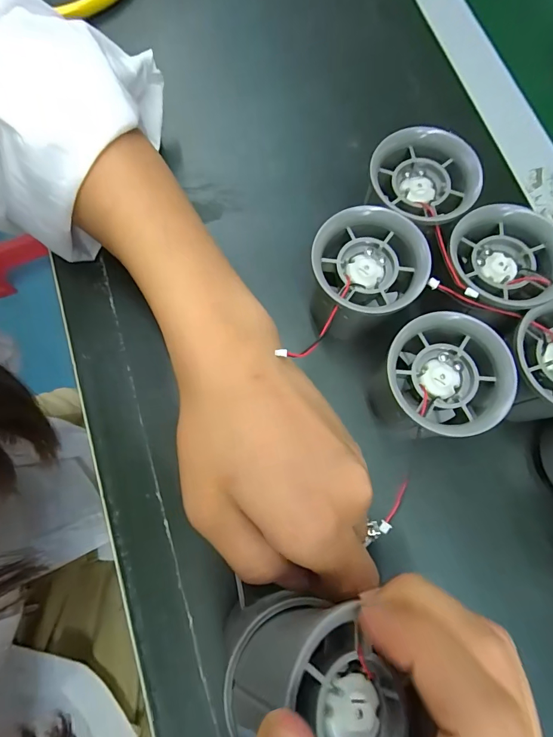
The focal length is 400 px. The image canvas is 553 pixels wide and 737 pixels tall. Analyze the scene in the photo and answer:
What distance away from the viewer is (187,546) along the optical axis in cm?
20.4

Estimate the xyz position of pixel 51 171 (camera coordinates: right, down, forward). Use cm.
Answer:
(-9.8, -8.6, 17.5)

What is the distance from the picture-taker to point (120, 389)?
223mm

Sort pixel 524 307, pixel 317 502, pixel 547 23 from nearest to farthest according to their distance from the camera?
pixel 317 502 < pixel 524 307 < pixel 547 23

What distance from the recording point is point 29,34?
0.171m

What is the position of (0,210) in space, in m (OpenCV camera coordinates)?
(-0.141, -0.081, 0.205)

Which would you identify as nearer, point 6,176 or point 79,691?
point 6,176

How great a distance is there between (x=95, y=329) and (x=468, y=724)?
229 millimetres

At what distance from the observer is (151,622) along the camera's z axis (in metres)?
0.195

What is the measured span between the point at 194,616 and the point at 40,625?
0.537 feet

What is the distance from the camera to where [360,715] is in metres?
0.114

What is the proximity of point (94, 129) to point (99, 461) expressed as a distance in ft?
0.524

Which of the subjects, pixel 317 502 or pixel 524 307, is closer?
pixel 317 502

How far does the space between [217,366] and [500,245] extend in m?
0.155

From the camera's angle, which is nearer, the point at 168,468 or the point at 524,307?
the point at 524,307

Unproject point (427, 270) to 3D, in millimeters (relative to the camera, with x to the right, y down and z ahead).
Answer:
(69, -45, 184)

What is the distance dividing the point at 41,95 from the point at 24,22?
0.109 ft

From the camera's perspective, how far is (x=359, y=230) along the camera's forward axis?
0.204 m

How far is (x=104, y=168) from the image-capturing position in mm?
181

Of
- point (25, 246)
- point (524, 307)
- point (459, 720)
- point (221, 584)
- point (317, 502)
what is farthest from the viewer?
point (25, 246)

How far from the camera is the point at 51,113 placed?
0.170 meters

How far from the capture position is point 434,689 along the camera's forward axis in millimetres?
89

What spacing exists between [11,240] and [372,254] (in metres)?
0.977
